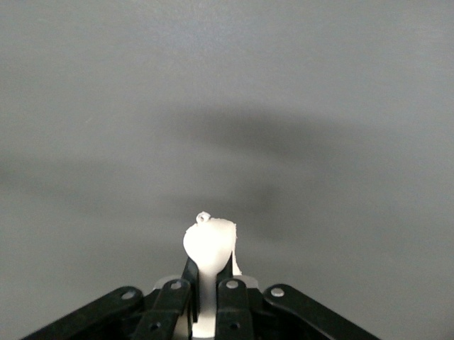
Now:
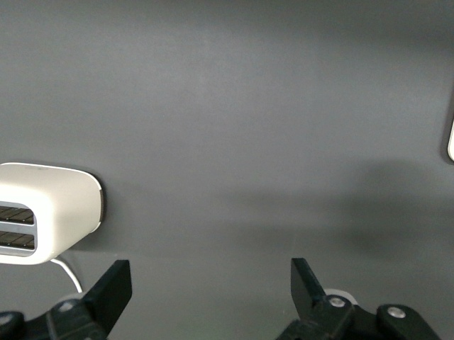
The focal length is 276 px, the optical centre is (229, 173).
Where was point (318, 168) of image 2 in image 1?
[358, 170]
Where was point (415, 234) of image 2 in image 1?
out of view
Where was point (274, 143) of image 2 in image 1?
[285, 113]
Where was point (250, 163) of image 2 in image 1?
[231, 147]
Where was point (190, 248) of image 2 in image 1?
[111, 278]
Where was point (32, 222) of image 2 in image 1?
out of view
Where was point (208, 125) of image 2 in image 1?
[149, 56]
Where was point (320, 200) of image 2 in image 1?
[348, 223]
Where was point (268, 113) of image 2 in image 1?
[284, 45]
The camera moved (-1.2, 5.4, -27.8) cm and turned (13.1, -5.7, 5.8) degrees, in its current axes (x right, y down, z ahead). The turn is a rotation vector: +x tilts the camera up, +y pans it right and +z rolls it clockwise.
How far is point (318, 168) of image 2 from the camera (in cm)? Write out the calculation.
In image 1: (358, 170)
Lens distortion: small
Without the rotation = (358, 170) rotated by (-13.1, 5.7, -5.8) degrees = (398, 220)
Shift in x = 398 - 318 = 80 px
Pixels from centre = 398 - 229 = 169 px
Depth = (focal length × move right - pixels from centre × move ahead) / shift = (276 × (-1.2) - 169 × (-27.8)) / 80 = (-331.2 - (-4698.2)) / 80 = 4367 / 80 = 54.6 cm
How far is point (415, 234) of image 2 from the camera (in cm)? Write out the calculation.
In image 1: out of view, so can't triangulate
Depth by eye ≈ 55.7 cm
